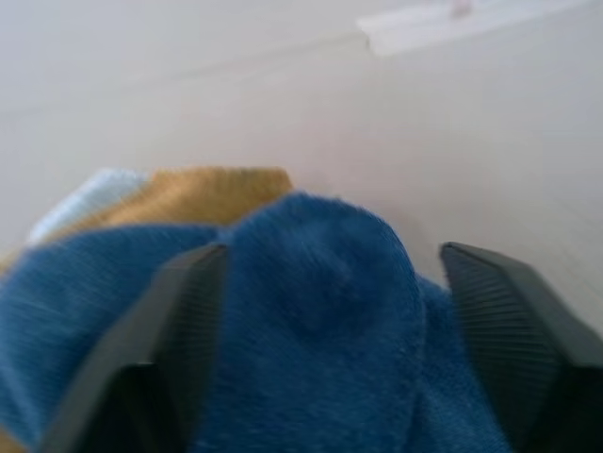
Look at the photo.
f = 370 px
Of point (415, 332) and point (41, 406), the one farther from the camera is point (415, 332).
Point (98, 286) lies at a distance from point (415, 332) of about 8.5 cm.
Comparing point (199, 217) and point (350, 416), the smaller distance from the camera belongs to point (350, 416).
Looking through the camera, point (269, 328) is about 10.5 cm away.
